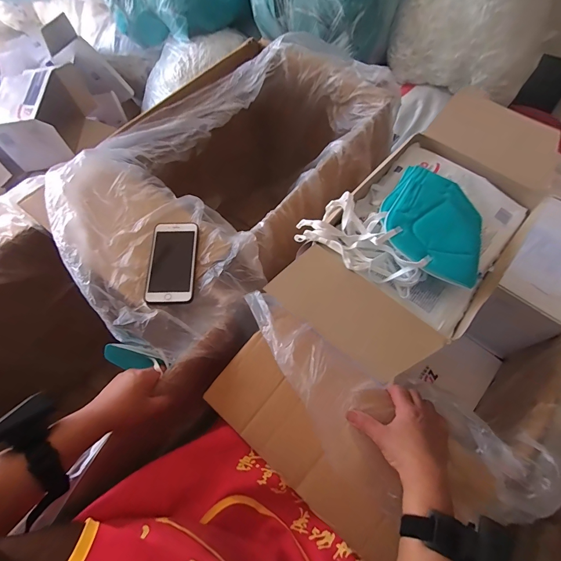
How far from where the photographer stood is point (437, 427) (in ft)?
1.49

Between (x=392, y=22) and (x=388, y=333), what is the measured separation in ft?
3.85

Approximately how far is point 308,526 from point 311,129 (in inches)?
42.02

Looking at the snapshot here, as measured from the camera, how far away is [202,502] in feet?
1.41

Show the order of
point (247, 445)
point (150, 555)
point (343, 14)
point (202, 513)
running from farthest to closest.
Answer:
point (343, 14), point (247, 445), point (202, 513), point (150, 555)

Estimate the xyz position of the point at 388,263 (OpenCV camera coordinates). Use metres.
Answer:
(0.134, -0.021, 0.421)

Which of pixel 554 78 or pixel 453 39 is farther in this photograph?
pixel 554 78

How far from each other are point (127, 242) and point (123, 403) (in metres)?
0.28

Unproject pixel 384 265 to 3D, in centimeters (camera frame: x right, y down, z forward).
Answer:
(12.8, -1.8, 41.9)

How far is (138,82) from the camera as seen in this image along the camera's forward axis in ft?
4.99

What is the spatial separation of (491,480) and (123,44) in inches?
74.20

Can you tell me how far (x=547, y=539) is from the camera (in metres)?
0.47

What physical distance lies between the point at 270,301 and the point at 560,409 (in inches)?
17.84

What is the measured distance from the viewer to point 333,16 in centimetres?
104.6

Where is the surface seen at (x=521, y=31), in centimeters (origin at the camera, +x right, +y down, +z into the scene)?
(69.3, -71.8, 100.8)

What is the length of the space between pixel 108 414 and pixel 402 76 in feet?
4.39

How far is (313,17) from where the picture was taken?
3.500 ft

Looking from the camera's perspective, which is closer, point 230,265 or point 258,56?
point 230,265

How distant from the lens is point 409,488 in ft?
1.28

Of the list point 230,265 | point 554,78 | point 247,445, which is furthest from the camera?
point 554,78

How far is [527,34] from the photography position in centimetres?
102.4

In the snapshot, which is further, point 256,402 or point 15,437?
point 256,402

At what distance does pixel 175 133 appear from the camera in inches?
30.27
